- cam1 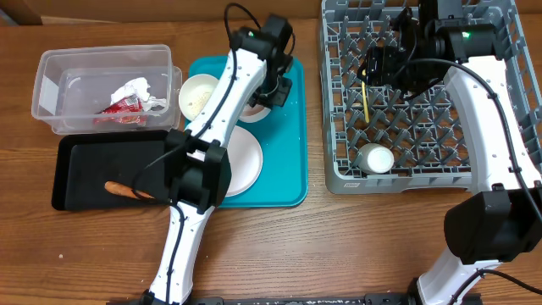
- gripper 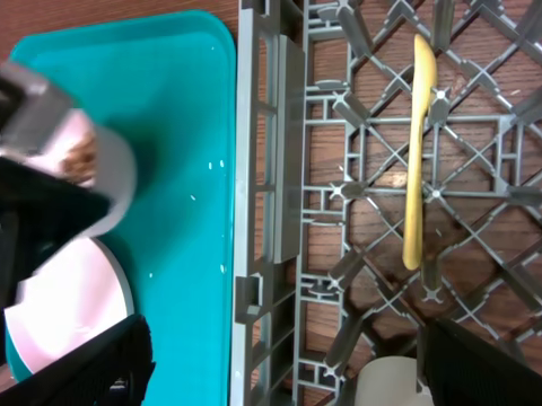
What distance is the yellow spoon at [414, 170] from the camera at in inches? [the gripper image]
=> 9.5
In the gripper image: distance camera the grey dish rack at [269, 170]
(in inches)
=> 10.0
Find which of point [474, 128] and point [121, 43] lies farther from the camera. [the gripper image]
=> point [121, 43]
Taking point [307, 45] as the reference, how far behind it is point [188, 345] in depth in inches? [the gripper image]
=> 3.1
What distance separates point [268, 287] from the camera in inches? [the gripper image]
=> 9.9
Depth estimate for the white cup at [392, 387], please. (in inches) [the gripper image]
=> 8.8
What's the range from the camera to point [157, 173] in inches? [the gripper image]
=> 14.5
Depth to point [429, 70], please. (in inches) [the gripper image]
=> 9.0
